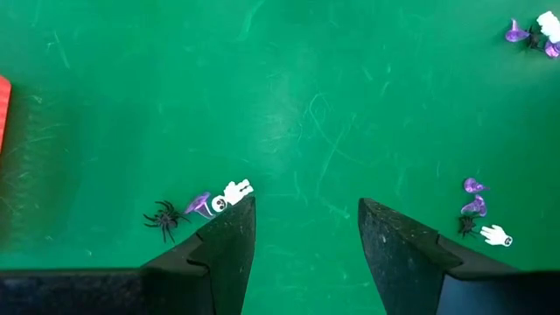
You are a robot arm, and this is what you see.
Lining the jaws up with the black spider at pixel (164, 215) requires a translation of 10.4 centimetres left and 6.3 centimetres down.
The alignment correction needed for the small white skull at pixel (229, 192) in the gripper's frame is 5.3 centimetres left and 4.8 centimetres down.
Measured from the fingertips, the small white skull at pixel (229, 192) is 13.2 centimetres away.
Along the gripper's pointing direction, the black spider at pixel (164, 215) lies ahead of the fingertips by 9.9 centimetres.
